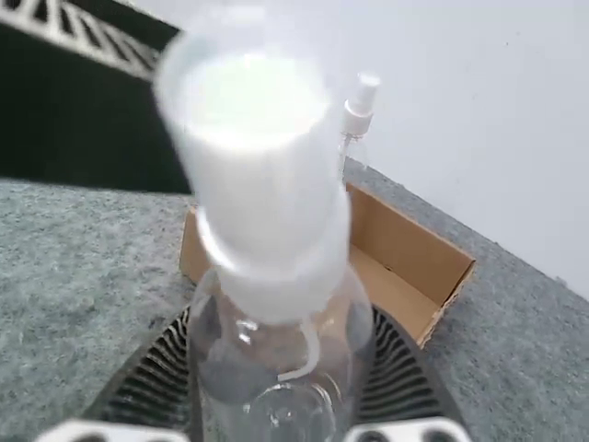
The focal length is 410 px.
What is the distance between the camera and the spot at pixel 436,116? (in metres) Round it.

0.52m

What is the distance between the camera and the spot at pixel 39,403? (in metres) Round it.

0.21m

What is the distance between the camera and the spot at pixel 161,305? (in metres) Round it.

0.28m

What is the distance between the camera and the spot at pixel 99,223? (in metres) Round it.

0.32m

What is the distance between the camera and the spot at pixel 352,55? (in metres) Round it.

0.58m

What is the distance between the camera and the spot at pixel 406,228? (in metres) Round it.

0.37m

